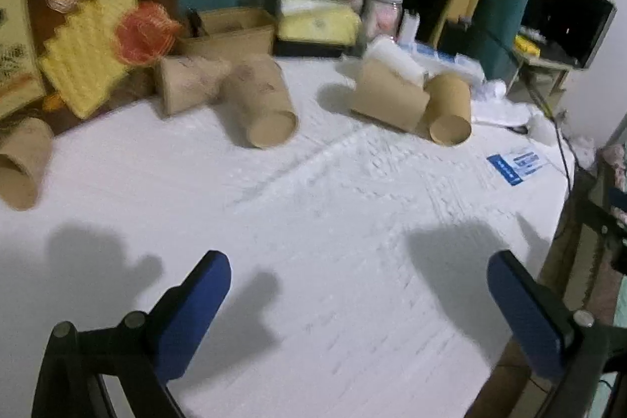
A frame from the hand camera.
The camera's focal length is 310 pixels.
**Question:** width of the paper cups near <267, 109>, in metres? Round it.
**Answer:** 0.06

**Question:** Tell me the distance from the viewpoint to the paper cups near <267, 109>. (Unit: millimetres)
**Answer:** 287

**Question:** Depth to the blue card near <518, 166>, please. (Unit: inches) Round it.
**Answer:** 16

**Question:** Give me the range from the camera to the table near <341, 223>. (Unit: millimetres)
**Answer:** 273

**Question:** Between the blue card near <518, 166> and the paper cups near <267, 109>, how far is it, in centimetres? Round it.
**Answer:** 34

